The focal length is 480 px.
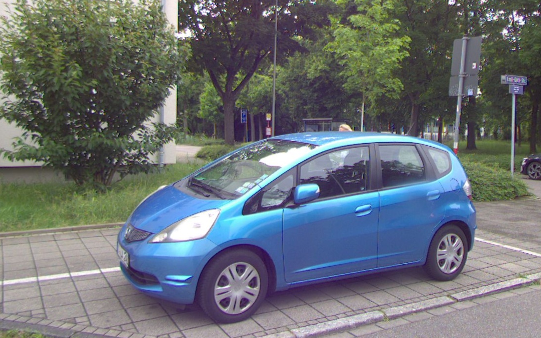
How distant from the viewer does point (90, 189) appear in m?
8.90

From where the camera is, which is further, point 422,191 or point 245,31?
point 245,31

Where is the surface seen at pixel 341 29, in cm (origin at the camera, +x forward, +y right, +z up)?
(1544, 232, 437)

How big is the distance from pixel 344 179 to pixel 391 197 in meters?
0.57

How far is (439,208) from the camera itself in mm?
5064

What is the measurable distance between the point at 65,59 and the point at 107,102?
3.65ft

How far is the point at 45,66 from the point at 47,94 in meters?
0.58

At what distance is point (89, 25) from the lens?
758 centimetres

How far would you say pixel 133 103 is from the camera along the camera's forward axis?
30.5ft

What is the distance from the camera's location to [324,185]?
5.46 metres

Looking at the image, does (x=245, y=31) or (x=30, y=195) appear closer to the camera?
(x=30, y=195)

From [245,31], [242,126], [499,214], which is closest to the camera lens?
[499,214]

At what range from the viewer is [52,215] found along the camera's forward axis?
7.34 metres

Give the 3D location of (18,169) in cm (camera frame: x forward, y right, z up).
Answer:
(1140, -577, 0)

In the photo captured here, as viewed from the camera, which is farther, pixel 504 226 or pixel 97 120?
pixel 97 120

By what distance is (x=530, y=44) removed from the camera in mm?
18442

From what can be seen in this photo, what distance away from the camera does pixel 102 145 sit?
27.7 ft

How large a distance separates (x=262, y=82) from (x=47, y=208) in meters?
37.3

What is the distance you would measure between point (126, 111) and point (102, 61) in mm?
1030

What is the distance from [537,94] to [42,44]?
85.1ft

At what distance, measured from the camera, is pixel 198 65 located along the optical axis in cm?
2592

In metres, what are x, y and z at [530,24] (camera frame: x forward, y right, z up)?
(18.81, 10.51, 5.59)

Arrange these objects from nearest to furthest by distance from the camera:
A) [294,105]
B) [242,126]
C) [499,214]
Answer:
[499,214] → [294,105] → [242,126]
